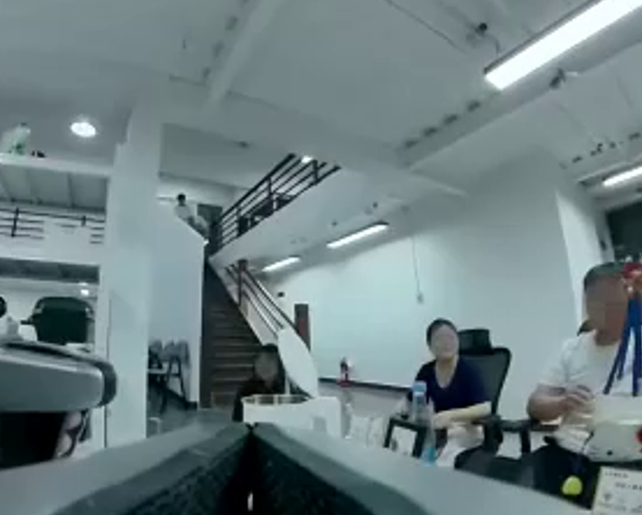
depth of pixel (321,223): 4845 mm
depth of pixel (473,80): 2459 mm
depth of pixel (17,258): 1132 mm
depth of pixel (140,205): 1892 mm
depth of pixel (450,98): 2682 mm
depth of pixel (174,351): 3915 mm
